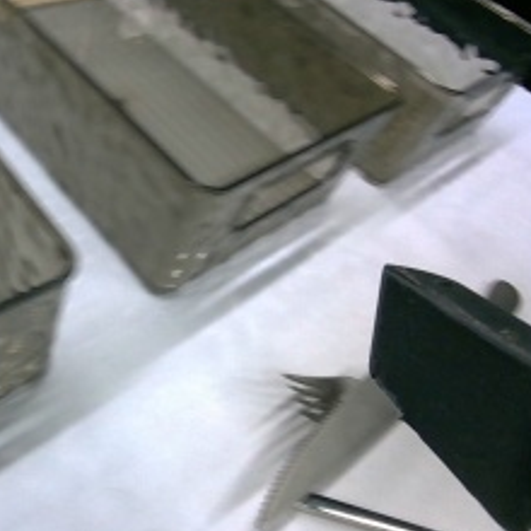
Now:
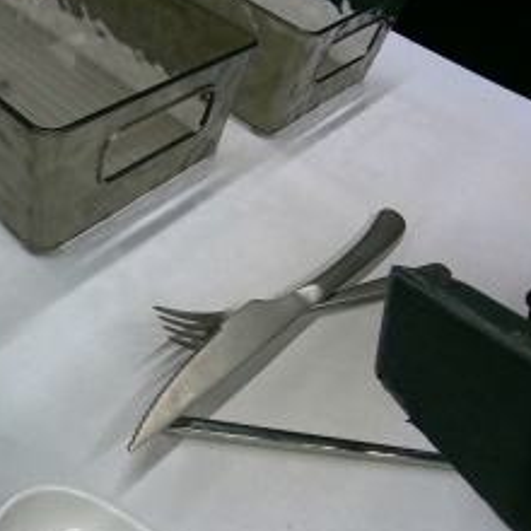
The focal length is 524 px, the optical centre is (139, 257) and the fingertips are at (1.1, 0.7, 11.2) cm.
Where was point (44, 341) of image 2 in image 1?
[163, 390]
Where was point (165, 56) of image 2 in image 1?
[292, 96]
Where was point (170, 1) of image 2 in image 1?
[310, 42]
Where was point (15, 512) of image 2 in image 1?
out of view
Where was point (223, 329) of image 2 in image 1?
[342, 403]
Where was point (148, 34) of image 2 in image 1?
[280, 71]
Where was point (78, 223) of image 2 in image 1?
[200, 267]
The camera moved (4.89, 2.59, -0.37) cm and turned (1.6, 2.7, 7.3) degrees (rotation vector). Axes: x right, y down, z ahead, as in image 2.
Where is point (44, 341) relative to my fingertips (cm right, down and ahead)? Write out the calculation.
In image 1: (163, 390)
Lens distortion: small
With the camera's turn undone = (163, 390) rotated by (-1.6, -2.7, -7.3) degrees = (156, 403)
Disparity in x = 156 - 44 = 112 px
Pixels from centre = 156 - 139 = 17 px
Depth = (focal length × move right - pixels from centre × move ahead) / disparity = (524 × 4.89 - 17 × (-0.37)) / 112 = (2562.36 - (-6.29)) / 112 = 2568.65 / 112 = 22.9 cm
Right of the camera = (x - centre x) × depth / focal length = (44 - 139) × 22.9 / 524 = -4.2 cm
Down from the camera = (y - centre y) × depth / focal length = (341 - 257) × 22.9 / 524 = 3.7 cm
Offset = (right, down, depth) - fingertips = (-4.2, 3.7, 22.9) - (1.1, 0.7, 11.2) = (-5.3, 3.0, 11.7) cm
Is that point where the fingertips would close? no
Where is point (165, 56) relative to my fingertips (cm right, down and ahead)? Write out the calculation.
In image 1: (292, 96)
Lens distortion: small
With the camera's turn undone = (292, 96) rotated by (-1.6, -2.7, -7.3) degrees = (244, 97)
Disparity in x = 244 - 165 = 79 px
Pixels from centre = 244 - 139 = 105 px
Depth = (focal length × move right - pixels from centre × move ahead) / disparity = (524 × 4.89 - 105 × (-0.37)) / 79 = (2562.36 - (-38.85)) / 79 = 2601.21 / 79 = 32.9 cm
Right of the camera = (x - centre x) × depth / focal length = (165 - 139) × 32.9 / 524 = 1.6 cm
Down from the camera = (y - centre y) × depth / focal length = (56 - 257) × 32.9 / 524 = -12.6 cm
Offset = (right, down, depth) - fingertips = (1.6, -12.6, 32.9) - (1.1, 0.7, 11.2) = (0.5, -13.3, 21.7) cm
Is that point where the fingertips would close? no
